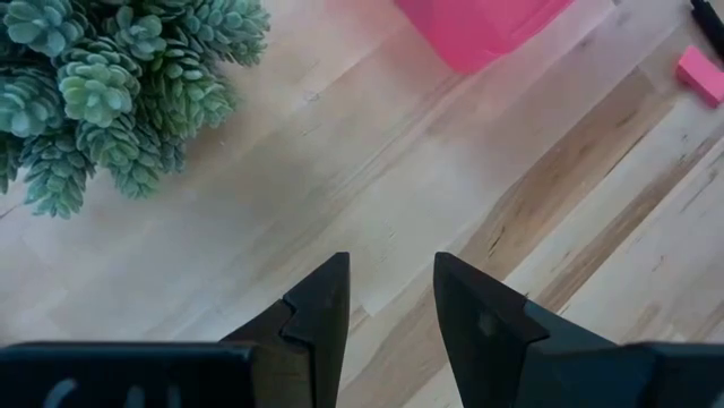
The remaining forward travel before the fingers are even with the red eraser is 8.1 in.
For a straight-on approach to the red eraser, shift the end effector 9.9 in to the right and 2.2 in up.
